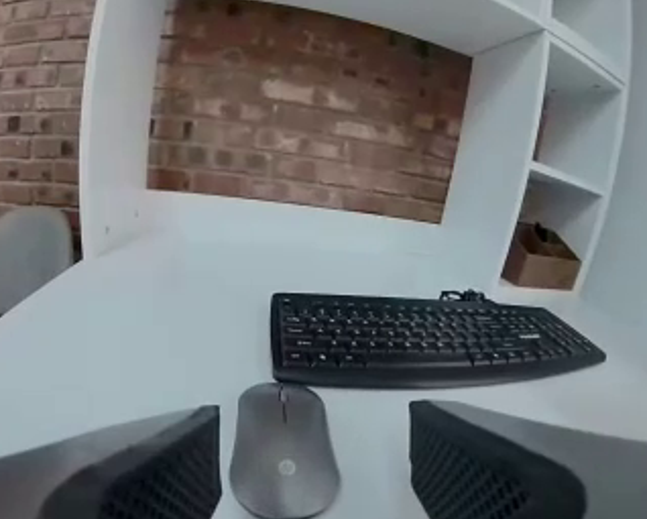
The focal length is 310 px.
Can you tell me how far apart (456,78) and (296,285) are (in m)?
0.697

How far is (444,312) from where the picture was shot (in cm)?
38.6

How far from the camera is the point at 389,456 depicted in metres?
0.196

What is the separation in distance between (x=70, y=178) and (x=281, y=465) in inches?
32.48

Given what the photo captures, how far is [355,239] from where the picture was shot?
0.712 meters

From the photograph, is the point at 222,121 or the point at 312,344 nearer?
the point at 312,344

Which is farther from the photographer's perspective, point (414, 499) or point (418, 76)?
point (418, 76)

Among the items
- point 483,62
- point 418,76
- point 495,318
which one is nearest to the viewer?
point 495,318

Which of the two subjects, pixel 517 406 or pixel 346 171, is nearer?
pixel 517 406

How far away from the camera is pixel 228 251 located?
54.2cm

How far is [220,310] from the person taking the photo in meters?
0.349

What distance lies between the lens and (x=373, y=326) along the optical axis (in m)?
0.326

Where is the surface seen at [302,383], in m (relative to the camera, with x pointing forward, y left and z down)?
(0.247, 0.018, 0.104)

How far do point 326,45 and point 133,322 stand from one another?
0.692m

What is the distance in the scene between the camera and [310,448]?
0.170 meters

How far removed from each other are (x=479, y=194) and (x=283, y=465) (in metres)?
0.629

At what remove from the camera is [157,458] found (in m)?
0.055

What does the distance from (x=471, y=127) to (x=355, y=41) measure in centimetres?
33.8

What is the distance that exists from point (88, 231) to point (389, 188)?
26.08 inches

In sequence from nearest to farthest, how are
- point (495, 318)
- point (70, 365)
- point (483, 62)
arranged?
point (70, 365) → point (495, 318) → point (483, 62)

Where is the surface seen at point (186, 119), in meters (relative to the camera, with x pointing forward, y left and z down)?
(0.633, 0.313, -0.322)

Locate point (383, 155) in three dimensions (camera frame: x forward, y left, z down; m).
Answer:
(0.746, -0.151, -0.261)

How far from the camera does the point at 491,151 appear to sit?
1.875 feet
